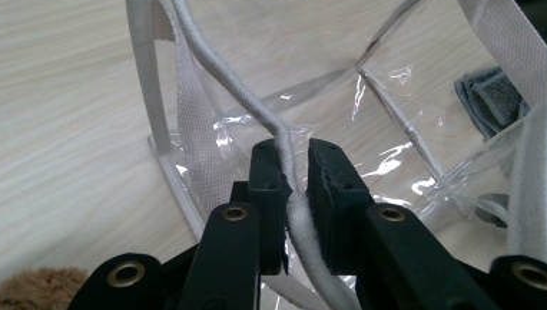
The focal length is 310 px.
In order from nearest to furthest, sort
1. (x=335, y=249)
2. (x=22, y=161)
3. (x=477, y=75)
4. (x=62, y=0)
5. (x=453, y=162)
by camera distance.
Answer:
(x=335, y=249) < (x=22, y=161) < (x=62, y=0) < (x=453, y=162) < (x=477, y=75)

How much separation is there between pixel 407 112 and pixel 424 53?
0.323ft

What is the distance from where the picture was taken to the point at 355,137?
0.324 m

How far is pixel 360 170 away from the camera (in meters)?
0.312

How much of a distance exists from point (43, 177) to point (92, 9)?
175 millimetres

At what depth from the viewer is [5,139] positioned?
242 millimetres

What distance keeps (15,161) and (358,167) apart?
0.298 meters

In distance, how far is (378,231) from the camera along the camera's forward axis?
67 mm

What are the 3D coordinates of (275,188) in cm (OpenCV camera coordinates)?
(0.1, 0.9, 8.3)

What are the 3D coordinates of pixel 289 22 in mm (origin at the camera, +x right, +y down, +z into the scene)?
(19, -154, 358)

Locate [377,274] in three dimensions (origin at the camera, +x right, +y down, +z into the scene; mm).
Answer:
(23, 26, 69)

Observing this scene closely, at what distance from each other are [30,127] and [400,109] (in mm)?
359

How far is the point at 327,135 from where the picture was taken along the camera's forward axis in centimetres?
31.6

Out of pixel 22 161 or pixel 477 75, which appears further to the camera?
pixel 477 75

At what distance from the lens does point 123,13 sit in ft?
1.016

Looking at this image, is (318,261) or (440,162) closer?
(318,261)

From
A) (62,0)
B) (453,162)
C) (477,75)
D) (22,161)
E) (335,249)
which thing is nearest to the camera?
(335,249)

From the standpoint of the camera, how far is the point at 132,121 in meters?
0.273

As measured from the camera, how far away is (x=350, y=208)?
0.079m

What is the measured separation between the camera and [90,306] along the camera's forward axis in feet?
0.172

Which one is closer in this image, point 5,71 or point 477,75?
point 5,71

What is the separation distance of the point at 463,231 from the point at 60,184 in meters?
0.371

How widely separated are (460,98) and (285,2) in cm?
24.2
